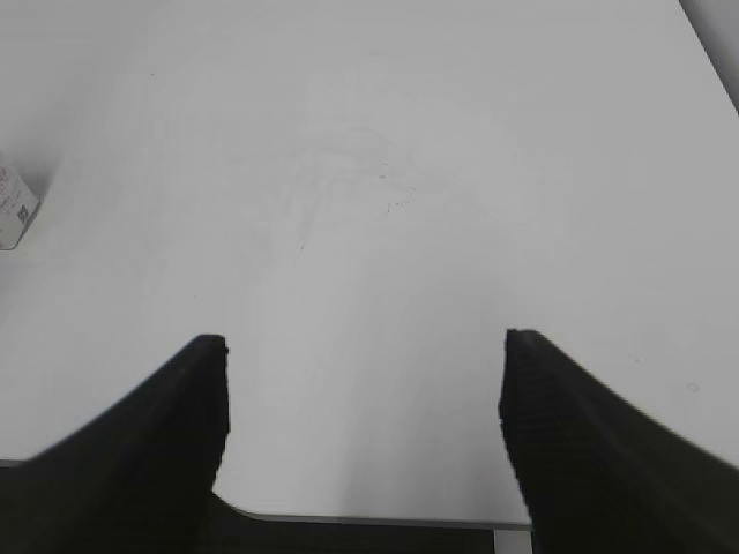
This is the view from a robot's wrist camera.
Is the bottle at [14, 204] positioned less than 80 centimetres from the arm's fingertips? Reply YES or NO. YES
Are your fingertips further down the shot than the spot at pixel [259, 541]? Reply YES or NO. NO
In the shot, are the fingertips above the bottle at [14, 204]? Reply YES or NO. NO
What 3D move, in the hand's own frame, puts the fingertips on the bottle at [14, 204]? 25.9 centimetres left, 7.0 centimetres down, 31.5 centimetres forward
